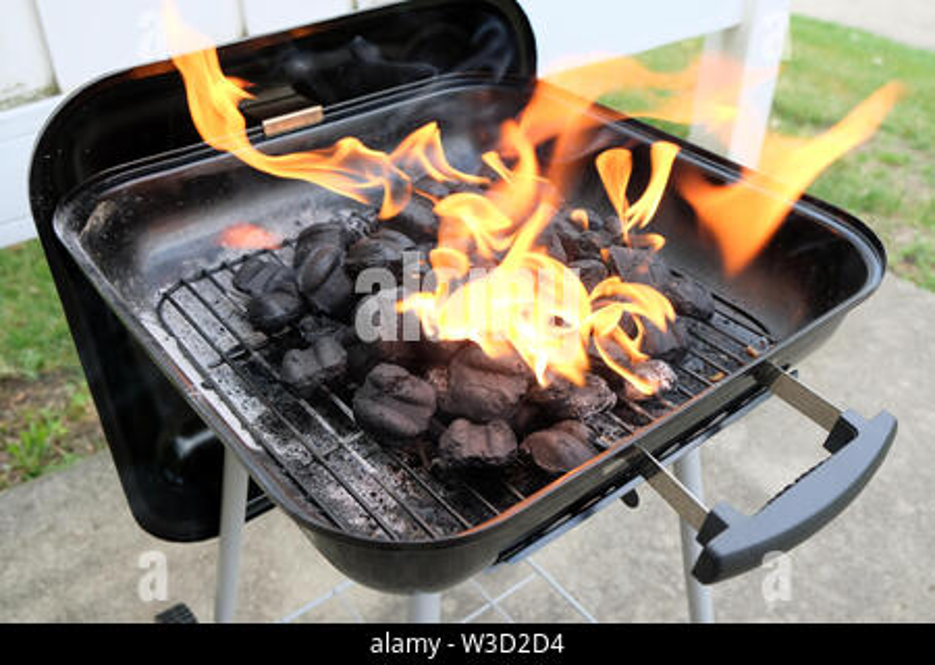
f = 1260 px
the metal grill grate depth estimate:
756 mm.
the grill handle at (800, 495) depth value:
681 mm.
the charcoal briquette at (572, 397) camera depth:
765 mm.
